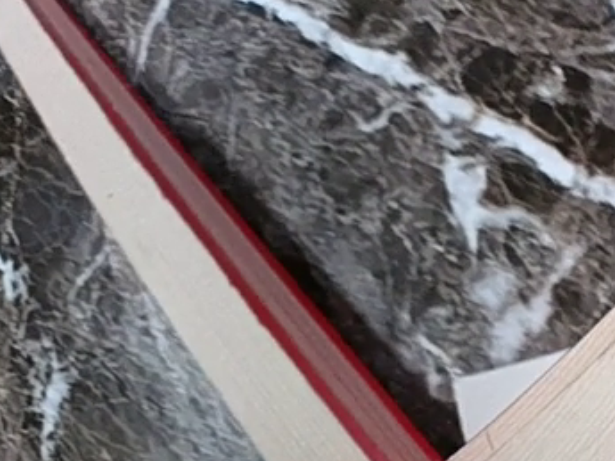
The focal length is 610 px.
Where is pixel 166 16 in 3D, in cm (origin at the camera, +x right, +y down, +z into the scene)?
(-4.1, -6.3, 16.9)

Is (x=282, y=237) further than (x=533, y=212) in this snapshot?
Yes

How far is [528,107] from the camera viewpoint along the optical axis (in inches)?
4.78

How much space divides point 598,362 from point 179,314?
84mm

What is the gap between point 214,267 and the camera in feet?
0.41

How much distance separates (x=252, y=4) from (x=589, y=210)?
10.1cm

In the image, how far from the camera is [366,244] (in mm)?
130

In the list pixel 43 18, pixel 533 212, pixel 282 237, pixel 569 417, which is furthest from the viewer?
pixel 43 18

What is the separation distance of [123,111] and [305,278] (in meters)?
0.07

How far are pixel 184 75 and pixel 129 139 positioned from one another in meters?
0.03

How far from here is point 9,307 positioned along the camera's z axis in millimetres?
171

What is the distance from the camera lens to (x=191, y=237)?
129mm

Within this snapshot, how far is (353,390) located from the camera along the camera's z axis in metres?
0.12

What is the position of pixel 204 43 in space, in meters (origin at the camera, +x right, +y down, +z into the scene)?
(-0.028, -0.051, 0.161)

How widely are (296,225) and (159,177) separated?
34 millimetres

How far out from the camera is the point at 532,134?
0.12m

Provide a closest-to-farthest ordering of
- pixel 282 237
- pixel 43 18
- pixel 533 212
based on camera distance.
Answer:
1. pixel 533 212
2. pixel 282 237
3. pixel 43 18

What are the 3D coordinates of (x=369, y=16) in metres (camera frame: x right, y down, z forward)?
(0.015, -0.052, 0.141)

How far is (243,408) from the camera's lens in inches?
4.59

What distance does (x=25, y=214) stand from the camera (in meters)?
0.18

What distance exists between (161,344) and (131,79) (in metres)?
0.08

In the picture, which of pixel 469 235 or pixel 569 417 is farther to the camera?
pixel 469 235

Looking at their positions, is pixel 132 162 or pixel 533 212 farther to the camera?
pixel 132 162
